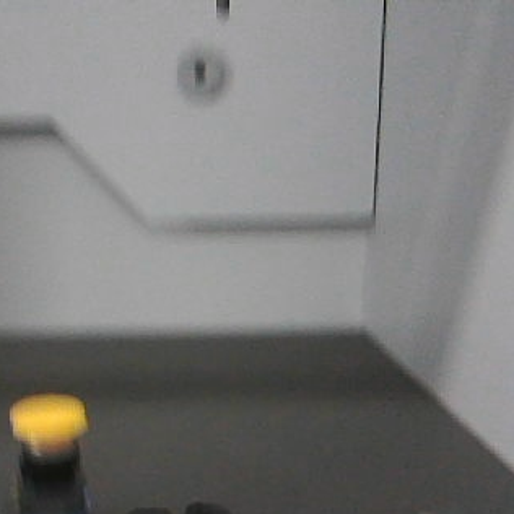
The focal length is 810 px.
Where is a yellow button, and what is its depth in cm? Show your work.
Pixel: (49, 418)
Opposite edges: (12, 424), (85, 415)
Apparent span = √((85 − 12)² + (424 − 415)²) = 74 px
Actual span ≈ 3.7 cm
Distance = focal length × actual span / apparent span = 810 × 3.7 / 74 = 40.5 cm
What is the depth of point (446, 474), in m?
0.519
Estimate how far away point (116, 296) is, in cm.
99.2
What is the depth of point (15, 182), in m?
0.958
